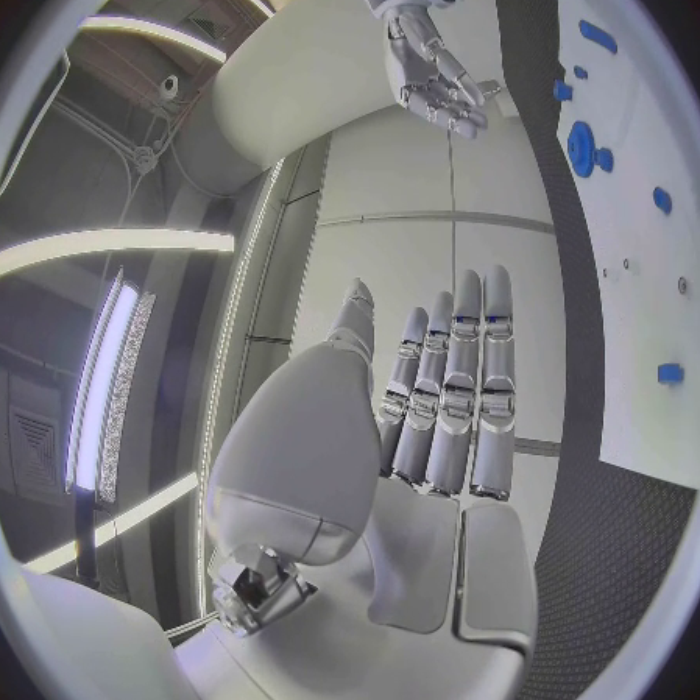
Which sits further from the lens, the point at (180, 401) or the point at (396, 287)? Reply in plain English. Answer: It's the point at (180, 401).
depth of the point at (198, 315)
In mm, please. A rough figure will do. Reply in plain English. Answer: Depth: 1681 millimeters.
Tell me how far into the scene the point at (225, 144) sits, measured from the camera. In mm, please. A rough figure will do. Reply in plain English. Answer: About 1174 millimeters.
